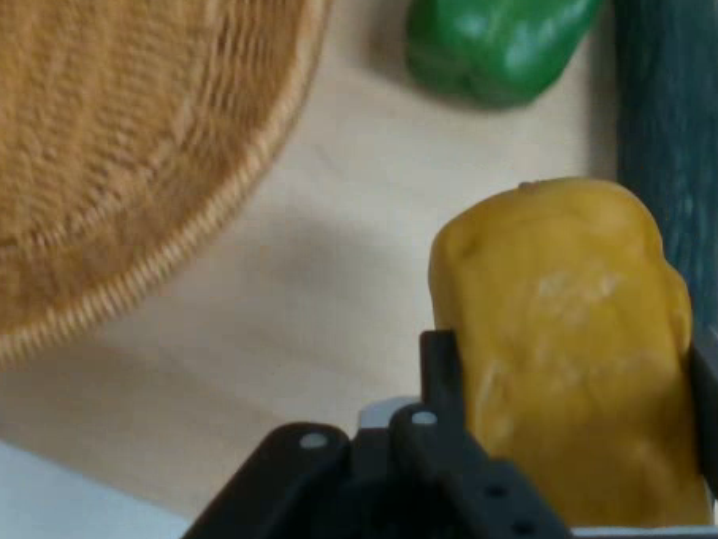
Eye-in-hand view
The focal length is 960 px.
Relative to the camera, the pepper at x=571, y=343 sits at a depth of 18 centimetres.
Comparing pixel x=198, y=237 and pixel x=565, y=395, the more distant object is pixel x=198, y=237.
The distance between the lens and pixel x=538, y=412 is 18 centimetres.
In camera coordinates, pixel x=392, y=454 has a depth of 15 centimetres.
